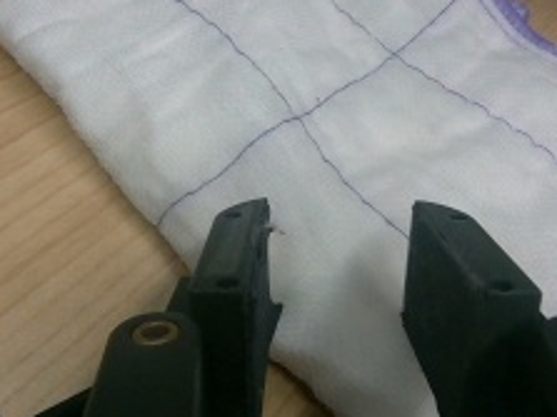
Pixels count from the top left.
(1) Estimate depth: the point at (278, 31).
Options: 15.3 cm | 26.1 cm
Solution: 15.3 cm
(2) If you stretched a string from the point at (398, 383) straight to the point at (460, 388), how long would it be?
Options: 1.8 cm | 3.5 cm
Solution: 1.8 cm
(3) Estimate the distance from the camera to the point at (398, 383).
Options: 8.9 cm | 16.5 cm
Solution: 8.9 cm
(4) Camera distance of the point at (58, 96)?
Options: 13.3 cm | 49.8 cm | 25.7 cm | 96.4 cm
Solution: 13.3 cm
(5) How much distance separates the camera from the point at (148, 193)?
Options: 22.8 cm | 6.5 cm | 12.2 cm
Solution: 12.2 cm
